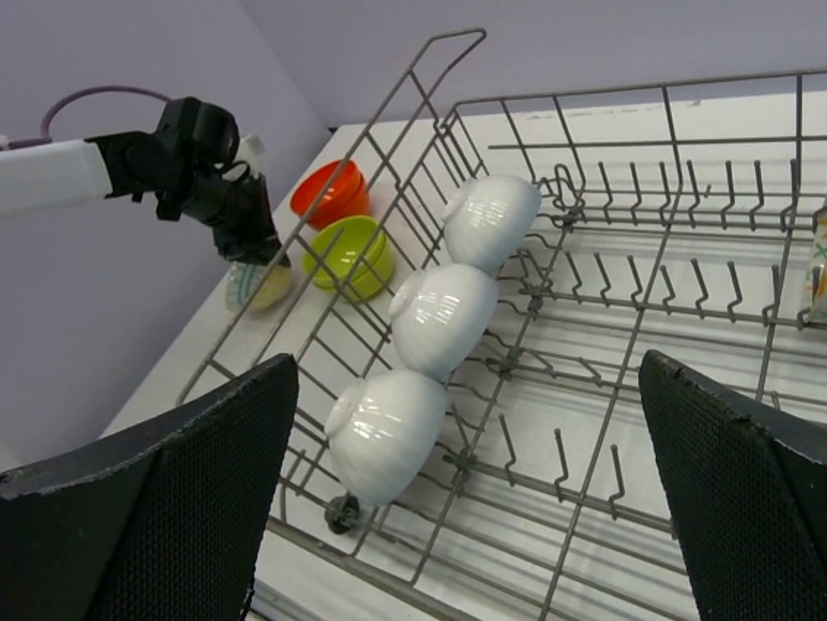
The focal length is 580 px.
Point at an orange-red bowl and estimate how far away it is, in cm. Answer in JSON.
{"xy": [347, 196], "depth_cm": 80.8}
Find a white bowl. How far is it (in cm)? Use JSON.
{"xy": [385, 418], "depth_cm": 45.5}
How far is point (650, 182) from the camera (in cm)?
65.5
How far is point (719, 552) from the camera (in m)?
0.101
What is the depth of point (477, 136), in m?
0.860
